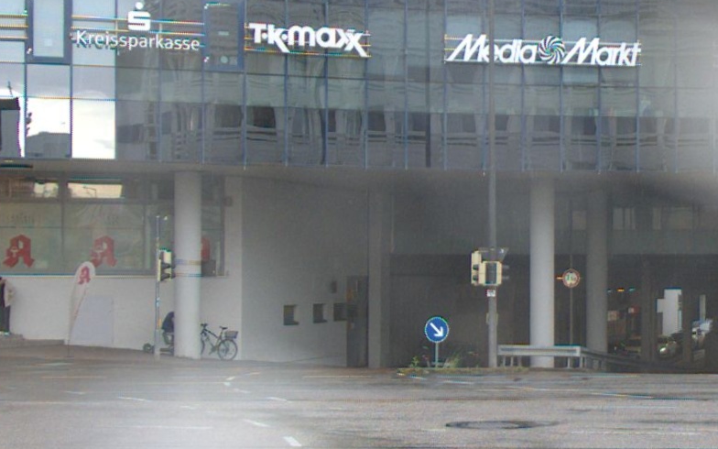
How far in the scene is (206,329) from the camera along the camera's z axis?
4833 centimetres

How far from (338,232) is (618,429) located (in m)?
39.3

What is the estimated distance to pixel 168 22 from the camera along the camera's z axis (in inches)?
1688

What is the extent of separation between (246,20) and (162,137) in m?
4.10

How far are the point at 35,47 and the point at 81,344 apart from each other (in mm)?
9620

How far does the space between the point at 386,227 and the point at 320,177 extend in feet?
17.1

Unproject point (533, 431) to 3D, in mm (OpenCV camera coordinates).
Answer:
(2008, 2269, 16941)

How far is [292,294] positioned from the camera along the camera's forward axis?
52016mm

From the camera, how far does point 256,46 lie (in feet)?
144

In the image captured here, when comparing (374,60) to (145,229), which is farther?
(145,229)

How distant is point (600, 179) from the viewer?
55275 mm

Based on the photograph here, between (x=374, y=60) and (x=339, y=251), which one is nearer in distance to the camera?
(x=374, y=60)

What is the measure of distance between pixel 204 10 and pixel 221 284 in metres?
9.28

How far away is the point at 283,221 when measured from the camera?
5149 centimetres

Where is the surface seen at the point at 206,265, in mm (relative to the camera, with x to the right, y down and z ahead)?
(-4657, 1203, 46707)

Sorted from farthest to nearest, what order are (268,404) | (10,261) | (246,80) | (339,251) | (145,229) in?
(339,251)
(145,229)
(10,261)
(246,80)
(268,404)

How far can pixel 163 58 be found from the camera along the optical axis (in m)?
43.1

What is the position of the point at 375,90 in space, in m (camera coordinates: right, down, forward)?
(0.51, -3.84, 44.64)

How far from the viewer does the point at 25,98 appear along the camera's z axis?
1668 inches

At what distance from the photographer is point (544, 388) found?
83.7 ft

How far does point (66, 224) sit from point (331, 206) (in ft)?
36.4

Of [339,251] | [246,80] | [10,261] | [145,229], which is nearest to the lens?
[246,80]

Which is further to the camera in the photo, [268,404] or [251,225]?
[251,225]
